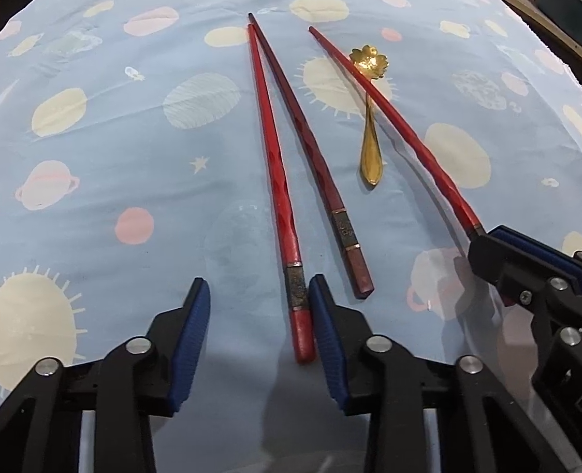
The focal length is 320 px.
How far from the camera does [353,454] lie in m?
0.101

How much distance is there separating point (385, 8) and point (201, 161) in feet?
0.830

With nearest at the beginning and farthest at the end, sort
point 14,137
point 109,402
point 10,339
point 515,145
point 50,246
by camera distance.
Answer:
point 109,402
point 10,339
point 50,246
point 14,137
point 515,145

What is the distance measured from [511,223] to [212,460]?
18.8cm

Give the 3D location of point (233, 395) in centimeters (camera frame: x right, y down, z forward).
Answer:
(-2.0, 6.0, 10.8)

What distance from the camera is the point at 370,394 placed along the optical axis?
0.234 ft

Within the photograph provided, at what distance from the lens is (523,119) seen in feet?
0.640

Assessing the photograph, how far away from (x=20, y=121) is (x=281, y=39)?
0.206 m

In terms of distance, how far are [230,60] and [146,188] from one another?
0.112m

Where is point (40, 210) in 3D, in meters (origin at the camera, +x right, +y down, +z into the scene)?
(-0.131, -0.010, 0.130)

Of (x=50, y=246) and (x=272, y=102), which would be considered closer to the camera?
(x=50, y=246)

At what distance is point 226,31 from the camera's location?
0.682 ft

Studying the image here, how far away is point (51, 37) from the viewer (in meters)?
0.197

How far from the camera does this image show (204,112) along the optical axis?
167 millimetres

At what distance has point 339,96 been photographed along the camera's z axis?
0.184m

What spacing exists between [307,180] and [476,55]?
233mm

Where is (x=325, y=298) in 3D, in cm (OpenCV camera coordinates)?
(1.2, 2.1, 10.8)

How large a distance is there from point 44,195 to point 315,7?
0.870 feet

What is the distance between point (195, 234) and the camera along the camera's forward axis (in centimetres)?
13.5

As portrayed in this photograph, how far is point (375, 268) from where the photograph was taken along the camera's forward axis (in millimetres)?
136

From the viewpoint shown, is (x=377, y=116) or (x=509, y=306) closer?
(x=509, y=306)

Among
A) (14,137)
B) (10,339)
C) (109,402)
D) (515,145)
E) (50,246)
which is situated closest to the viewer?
(109,402)

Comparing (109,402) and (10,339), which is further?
(10,339)
